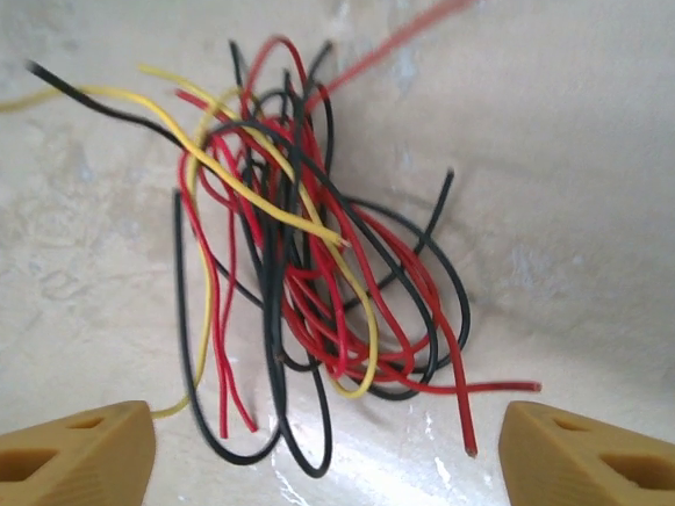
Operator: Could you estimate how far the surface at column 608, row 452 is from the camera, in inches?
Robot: 2.8
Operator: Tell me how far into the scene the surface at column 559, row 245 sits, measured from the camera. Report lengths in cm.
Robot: 17.6
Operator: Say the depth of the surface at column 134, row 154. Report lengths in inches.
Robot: 11.2
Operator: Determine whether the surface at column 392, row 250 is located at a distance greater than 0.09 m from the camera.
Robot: Yes.
